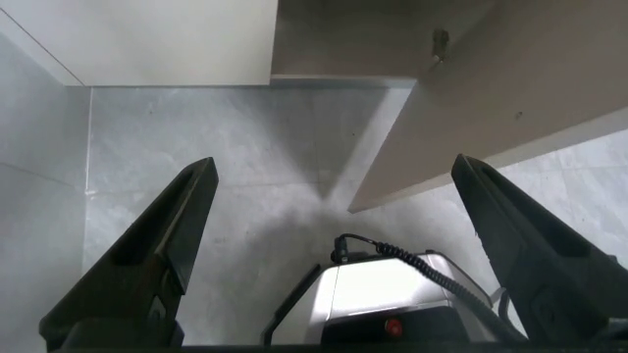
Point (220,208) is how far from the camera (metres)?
0.798 metres
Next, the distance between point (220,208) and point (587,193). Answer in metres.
1.139 metres
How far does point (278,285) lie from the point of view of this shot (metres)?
0.797 metres
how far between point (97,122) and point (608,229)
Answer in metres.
1.507 metres
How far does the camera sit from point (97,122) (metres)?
0.761 metres
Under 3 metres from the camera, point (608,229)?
Yep
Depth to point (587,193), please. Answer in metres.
1.029 metres
